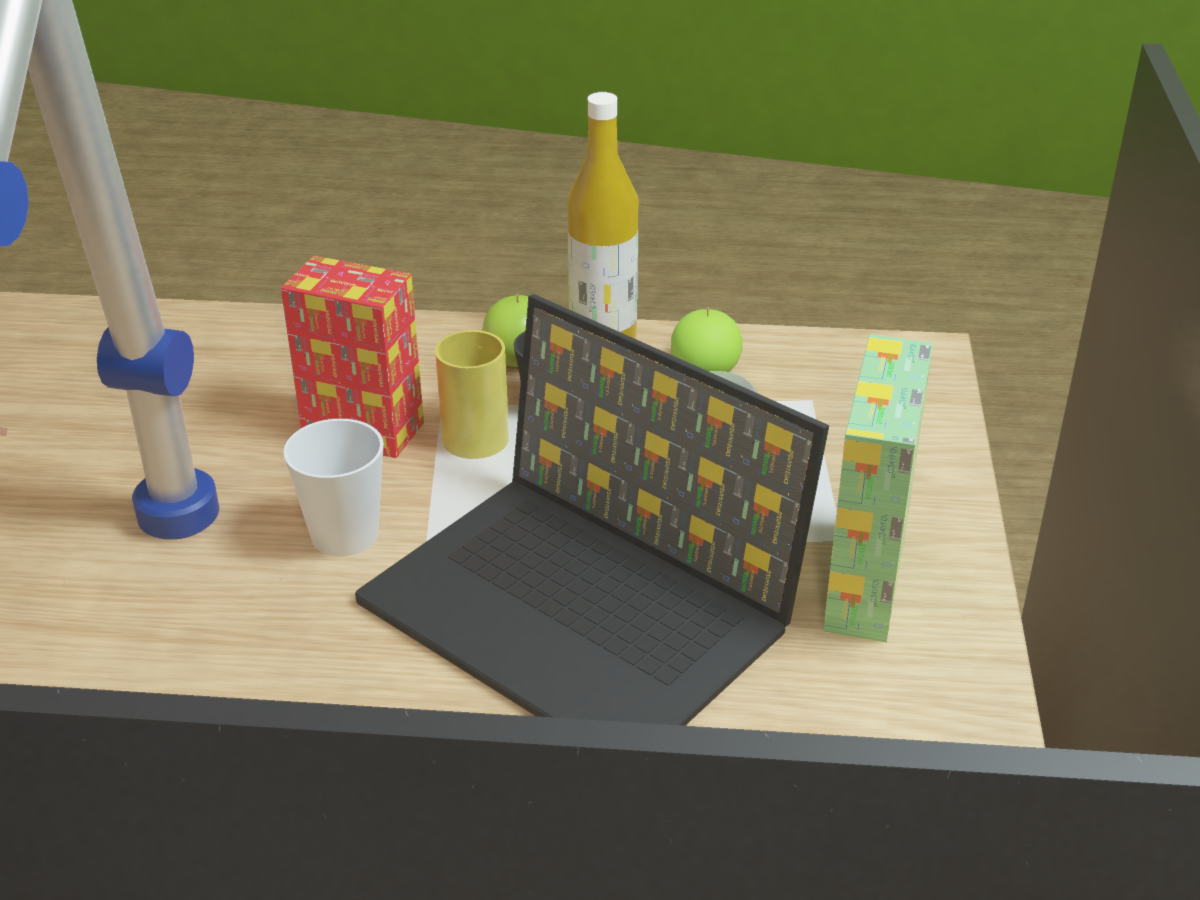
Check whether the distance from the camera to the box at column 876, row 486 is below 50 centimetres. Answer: no
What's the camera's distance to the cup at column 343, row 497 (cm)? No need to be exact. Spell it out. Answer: one hundred forty-five centimetres
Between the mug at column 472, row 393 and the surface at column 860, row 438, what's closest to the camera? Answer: the surface at column 860, row 438
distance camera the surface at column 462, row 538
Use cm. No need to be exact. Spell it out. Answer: one hundred fifty-one centimetres
